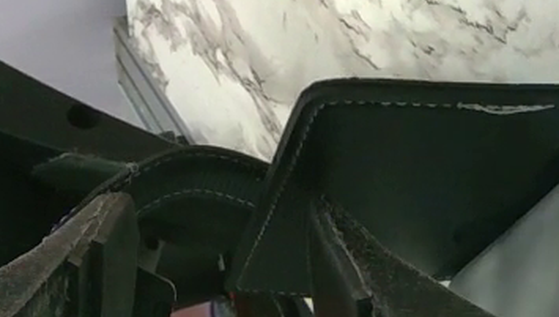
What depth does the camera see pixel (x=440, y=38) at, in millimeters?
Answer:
Around 208 mm.
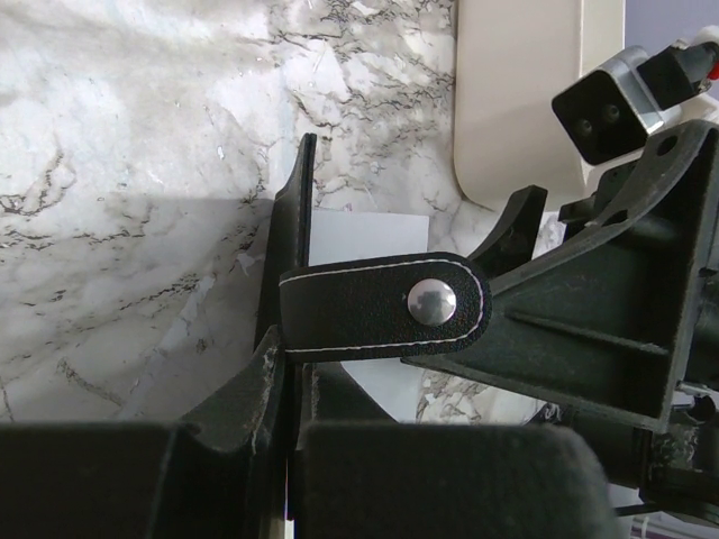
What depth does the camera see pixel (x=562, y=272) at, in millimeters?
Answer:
Around 165 mm.
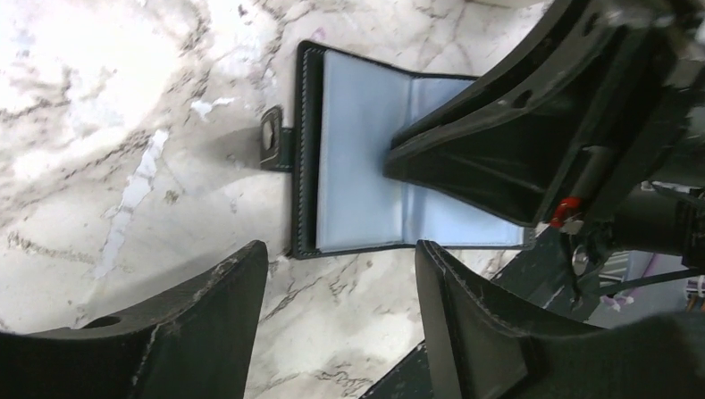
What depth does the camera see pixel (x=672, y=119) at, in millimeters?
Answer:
Around 122 mm.
